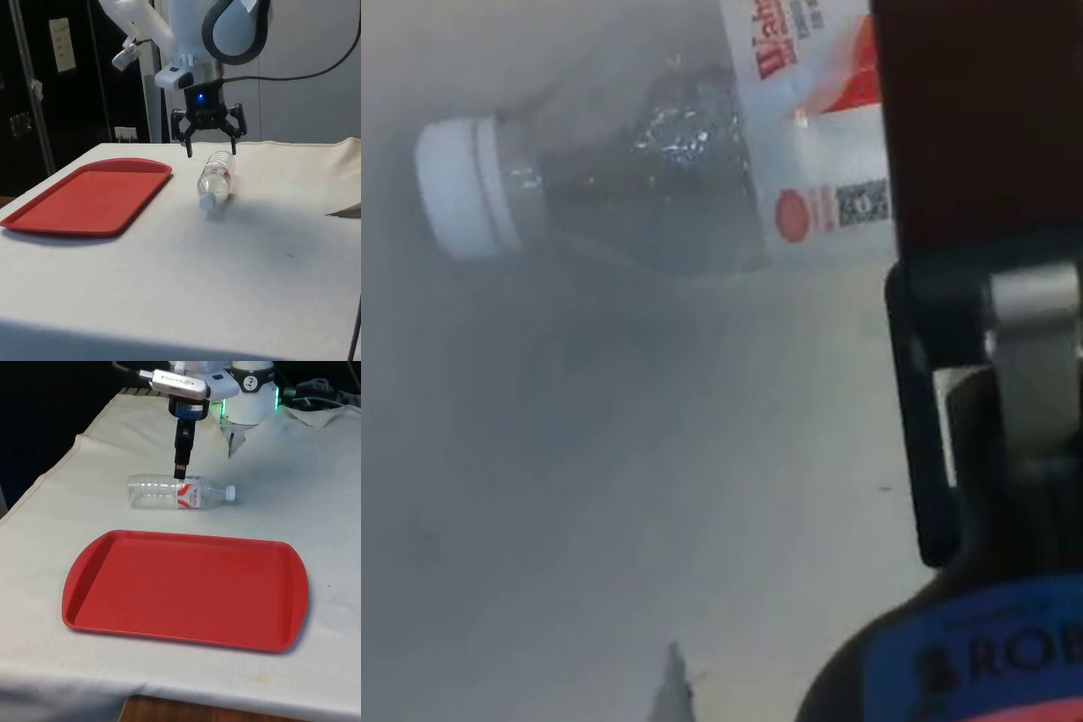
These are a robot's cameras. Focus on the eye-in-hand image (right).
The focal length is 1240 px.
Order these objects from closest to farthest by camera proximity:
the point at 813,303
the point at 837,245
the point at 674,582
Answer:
the point at 837,245, the point at 813,303, the point at 674,582

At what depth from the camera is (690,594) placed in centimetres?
44.0

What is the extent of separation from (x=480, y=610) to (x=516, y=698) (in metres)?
0.052

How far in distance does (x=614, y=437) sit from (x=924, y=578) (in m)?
0.137

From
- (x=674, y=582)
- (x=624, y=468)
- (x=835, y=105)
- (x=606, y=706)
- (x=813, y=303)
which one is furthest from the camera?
(x=606, y=706)

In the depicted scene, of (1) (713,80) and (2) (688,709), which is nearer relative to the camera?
(1) (713,80)

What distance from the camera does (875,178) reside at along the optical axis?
26.5 cm

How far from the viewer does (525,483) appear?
39.7 cm

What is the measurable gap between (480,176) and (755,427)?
144 mm

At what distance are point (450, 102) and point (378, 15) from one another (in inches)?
1.01

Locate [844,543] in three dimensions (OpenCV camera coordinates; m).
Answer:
(0.043, 0.065, 0.435)

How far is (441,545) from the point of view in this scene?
1.345 feet

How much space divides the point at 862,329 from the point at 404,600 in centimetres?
18.0

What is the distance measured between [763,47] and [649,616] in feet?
0.801

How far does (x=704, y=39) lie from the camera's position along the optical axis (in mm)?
273

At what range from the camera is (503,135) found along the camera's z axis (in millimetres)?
282

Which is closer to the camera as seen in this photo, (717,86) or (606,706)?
(717,86)

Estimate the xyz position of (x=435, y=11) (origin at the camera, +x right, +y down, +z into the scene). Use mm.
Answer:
(-65, -80, 297)

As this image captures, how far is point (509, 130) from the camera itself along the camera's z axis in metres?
0.284

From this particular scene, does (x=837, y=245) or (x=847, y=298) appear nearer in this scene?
(x=837, y=245)

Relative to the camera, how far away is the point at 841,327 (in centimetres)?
37.1

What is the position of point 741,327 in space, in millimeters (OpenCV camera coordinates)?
(6, -10, 367)

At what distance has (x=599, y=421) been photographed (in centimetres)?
38.4
